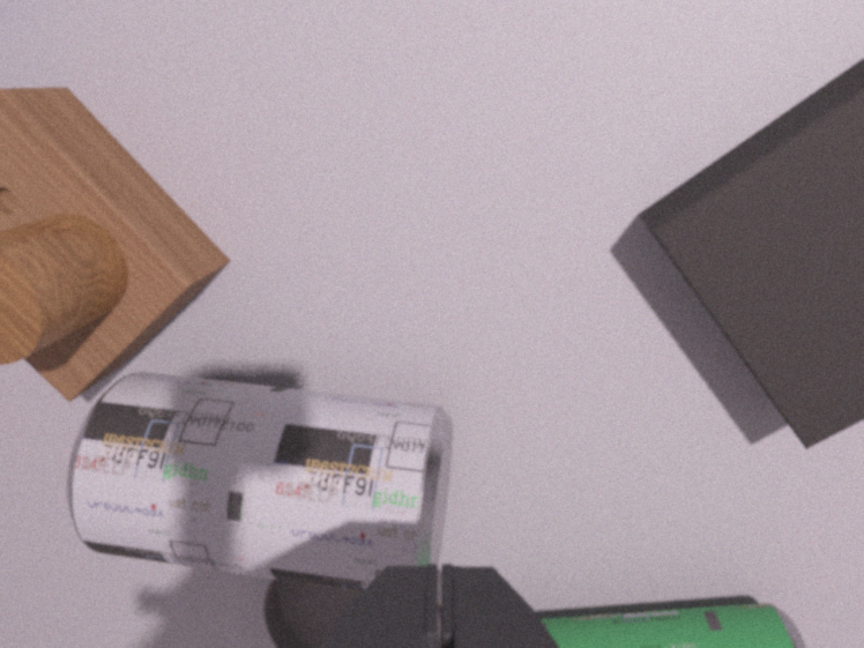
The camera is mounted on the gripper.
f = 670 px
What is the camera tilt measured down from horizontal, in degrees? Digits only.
68
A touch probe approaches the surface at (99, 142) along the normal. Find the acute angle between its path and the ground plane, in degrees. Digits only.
0
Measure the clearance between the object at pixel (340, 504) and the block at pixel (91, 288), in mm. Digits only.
6
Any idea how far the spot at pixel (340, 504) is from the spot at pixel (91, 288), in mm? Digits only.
101
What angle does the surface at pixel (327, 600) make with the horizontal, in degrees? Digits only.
0
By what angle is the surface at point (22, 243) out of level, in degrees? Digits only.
90
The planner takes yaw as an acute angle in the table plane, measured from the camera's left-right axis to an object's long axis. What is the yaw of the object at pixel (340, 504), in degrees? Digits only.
3
